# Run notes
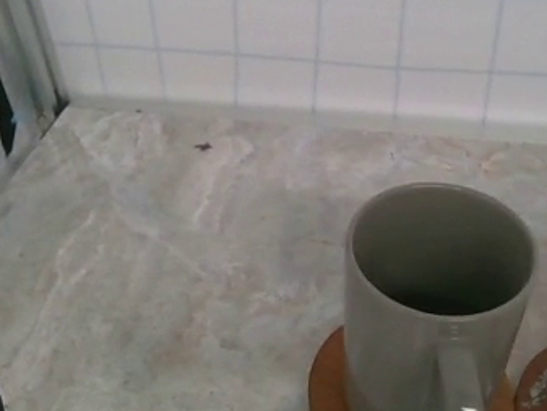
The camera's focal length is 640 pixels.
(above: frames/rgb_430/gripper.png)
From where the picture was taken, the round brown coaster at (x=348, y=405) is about 0.337 metres away.
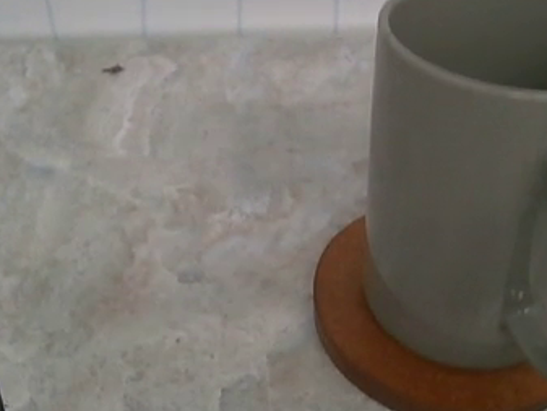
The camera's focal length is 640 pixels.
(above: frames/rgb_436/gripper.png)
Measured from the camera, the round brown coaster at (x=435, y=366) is 0.226 metres away.
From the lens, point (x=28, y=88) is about 0.411 metres away.
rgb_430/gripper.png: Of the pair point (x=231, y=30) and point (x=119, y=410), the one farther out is point (x=231, y=30).
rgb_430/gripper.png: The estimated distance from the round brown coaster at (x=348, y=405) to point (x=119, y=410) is 0.127 metres.
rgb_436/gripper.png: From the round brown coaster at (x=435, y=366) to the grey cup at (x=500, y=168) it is 0.092 metres.
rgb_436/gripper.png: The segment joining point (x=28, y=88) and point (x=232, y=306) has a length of 0.232 metres.
